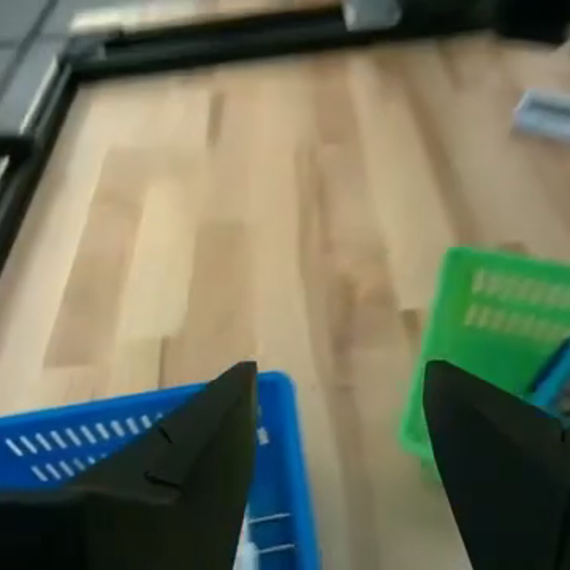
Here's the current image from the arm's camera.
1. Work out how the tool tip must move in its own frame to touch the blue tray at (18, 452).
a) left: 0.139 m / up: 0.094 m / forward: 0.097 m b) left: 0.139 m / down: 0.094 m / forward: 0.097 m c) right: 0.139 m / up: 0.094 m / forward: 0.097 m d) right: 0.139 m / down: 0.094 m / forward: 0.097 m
b)
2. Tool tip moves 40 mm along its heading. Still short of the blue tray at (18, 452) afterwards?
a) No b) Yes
b)
